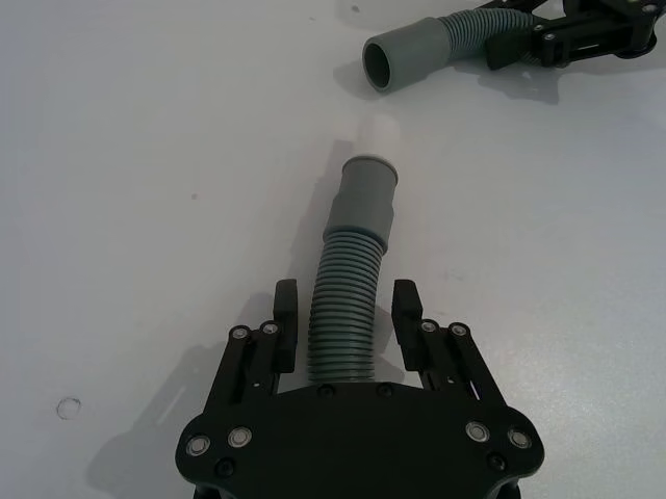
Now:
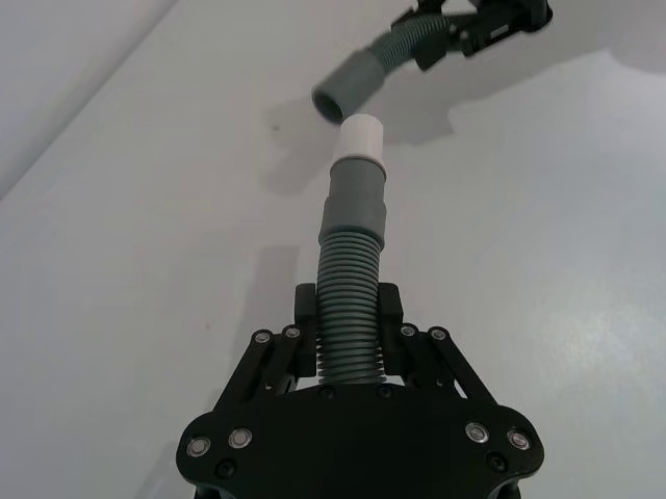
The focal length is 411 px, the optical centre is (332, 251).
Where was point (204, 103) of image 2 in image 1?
out of view
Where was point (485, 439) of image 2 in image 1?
on the gripper
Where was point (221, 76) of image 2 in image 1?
out of view
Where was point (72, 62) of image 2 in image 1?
out of view
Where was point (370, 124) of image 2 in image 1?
moved
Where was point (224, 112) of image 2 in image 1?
out of view
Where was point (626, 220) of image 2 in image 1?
out of view
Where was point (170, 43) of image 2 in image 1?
out of view
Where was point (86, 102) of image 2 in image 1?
out of view
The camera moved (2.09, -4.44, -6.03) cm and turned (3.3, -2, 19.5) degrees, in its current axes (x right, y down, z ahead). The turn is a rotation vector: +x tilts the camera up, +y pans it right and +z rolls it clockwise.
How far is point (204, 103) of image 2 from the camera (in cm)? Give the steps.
Same point in image 1: out of view, so can't triangulate
Depth ≈ 31.1 cm
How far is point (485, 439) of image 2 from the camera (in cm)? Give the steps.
Same point in image 1: it moves with the camera, so can't triangulate
Depth ≈ 9.8 cm
